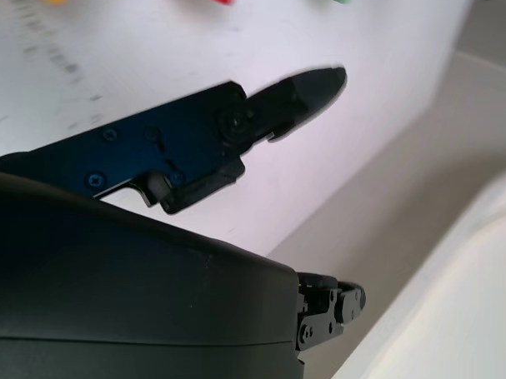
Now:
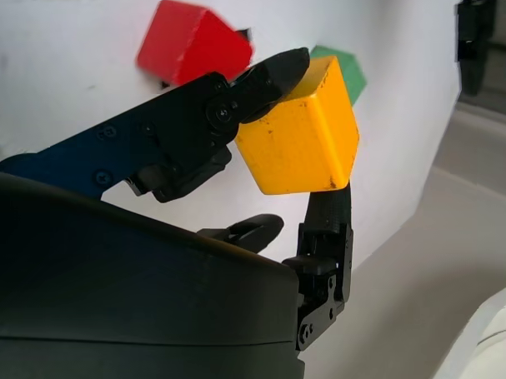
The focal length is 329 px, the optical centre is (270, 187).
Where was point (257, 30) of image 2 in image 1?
out of view
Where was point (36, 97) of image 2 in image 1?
[70, 16]
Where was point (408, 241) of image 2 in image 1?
[418, 130]
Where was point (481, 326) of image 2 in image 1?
[479, 198]
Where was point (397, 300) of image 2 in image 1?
[406, 184]
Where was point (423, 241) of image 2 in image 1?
[434, 128]
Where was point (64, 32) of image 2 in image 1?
out of view
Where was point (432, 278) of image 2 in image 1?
[440, 162]
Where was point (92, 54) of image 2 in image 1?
out of view
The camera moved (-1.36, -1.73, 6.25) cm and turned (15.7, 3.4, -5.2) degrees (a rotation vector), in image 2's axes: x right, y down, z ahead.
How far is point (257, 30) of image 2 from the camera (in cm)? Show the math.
Match in image 1: out of view, so can't triangulate
Depth ≈ 27.1 cm
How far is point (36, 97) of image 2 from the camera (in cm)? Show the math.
Match in image 1: (70, 16)
Lens distortion: small
Corrected for the turn = (70, 16) rotated by (-15.7, -3.4, 5.2) degrees = (76, 98)
Disparity in x = 76 - 36 = 40 px
Pixels from centre = 76 - 270 = -194 px
Depth = (focal length × move right - pixels from centre × move ahead) / disparity = (329 × (-1.36) - (-194) × 6.25) / 40 = (-447.44 - (-1212.5)) / 40 = 765.06 / 40 = 19.1 cm
